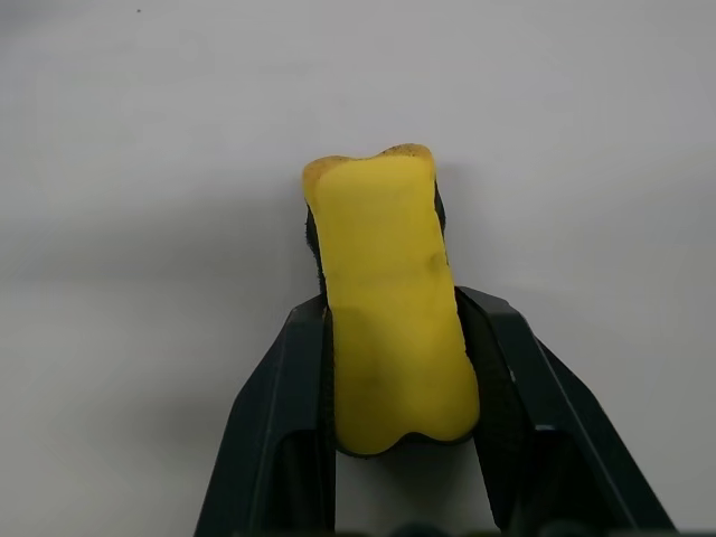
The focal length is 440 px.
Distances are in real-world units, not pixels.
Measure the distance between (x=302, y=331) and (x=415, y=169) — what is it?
0.04 metres

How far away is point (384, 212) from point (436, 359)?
3.1 centimetres

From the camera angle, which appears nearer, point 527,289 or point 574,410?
point 574,410

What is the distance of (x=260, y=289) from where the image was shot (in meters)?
0.11

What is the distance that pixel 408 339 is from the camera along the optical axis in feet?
0.27

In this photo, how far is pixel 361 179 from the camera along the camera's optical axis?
0.09 metres

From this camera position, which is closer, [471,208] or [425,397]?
[425,397]

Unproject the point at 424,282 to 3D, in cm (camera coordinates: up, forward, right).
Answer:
(-0.3, 8.7, 1.4)

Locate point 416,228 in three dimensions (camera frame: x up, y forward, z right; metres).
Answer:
(0.008, 0.091, 0.013)

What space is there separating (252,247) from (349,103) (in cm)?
5.1

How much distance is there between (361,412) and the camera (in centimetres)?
8.2

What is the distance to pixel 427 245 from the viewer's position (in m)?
0.09

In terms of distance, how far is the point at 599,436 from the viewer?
61 mm

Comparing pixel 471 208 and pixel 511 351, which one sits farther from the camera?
pixel 471 208

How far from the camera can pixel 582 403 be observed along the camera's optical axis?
6.4cm

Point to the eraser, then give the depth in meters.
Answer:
(392,314), 0.085 meters

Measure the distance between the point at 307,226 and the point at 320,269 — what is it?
12 mm

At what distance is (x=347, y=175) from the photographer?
0.09 meters
